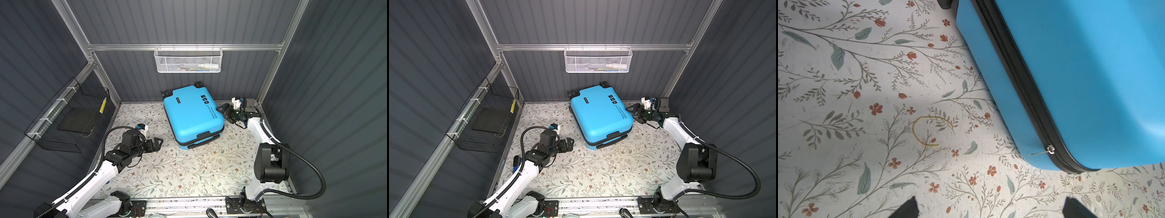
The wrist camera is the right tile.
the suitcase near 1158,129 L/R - right
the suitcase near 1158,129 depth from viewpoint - 5 inches
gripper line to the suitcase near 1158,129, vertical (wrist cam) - up 1 inch
